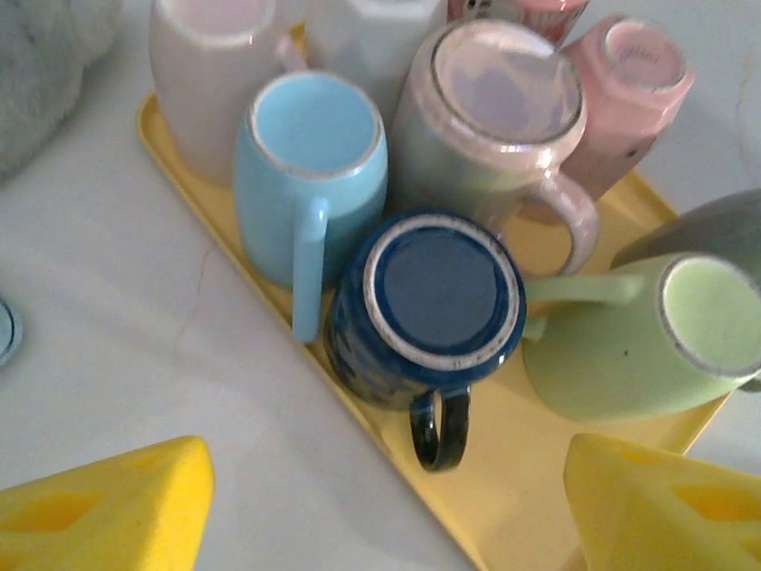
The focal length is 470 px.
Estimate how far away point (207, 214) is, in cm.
28.5
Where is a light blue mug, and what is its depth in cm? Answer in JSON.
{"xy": [310, 149], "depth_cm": 19.4}
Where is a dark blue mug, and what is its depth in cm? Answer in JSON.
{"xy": [426, 315], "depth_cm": 19.8}
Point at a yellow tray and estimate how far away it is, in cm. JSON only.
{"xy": [501, 504], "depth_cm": 25.6}
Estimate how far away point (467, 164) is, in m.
0.204
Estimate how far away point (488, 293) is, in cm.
20.6
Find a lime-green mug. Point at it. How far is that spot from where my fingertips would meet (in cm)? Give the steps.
Where the fingertips would meet: pixel (388, 459), depth ≈ 9.4 cm
Lime-green mug: pixel (659, 336), depth ≈ 19.7 cm
Forward = object depth − fingertip depth = 19.7 − 9.4 = 10.3 cm
Right of the fingertips ≈ 11.6 cm
Down from the fingertips ≈ -1.3 cm
Total distance = √(forward² + right² + down²) = √(10.3² + 11.6² + (-1.3)²) = 15.6 cm
